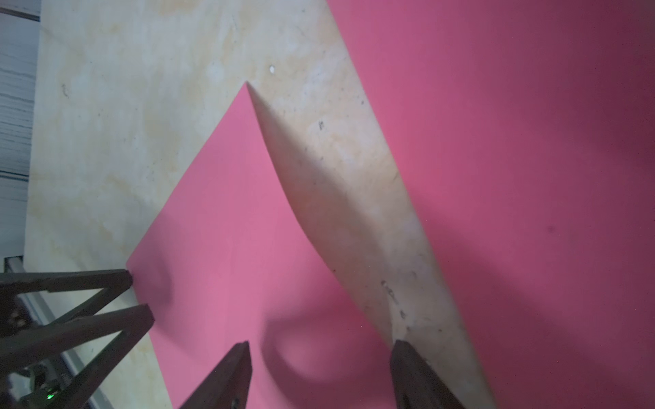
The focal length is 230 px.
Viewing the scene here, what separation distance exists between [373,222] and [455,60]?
63mm

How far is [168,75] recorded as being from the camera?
16.6 centimetres

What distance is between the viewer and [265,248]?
0.123 metres

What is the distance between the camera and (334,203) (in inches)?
4.15

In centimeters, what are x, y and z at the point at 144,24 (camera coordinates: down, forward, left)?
(-13.9, 17.9, 13.9)

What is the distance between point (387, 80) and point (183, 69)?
14.4 centimetres

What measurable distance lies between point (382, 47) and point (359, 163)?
0.044 meters

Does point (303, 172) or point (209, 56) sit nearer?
point (303, 172)

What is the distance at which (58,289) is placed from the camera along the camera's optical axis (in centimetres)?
16.6

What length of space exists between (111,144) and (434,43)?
0.266 meters

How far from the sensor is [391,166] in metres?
0.094

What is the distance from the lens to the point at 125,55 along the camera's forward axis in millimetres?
194

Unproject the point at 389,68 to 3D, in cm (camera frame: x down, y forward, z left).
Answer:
(-5.5, 9.2, -2.7)

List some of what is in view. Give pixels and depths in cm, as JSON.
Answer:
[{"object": "paper", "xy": [230, 230], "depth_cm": 13.3}]

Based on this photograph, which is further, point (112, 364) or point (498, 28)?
point (112, 364)

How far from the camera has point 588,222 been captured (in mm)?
67

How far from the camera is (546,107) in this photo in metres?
0.071
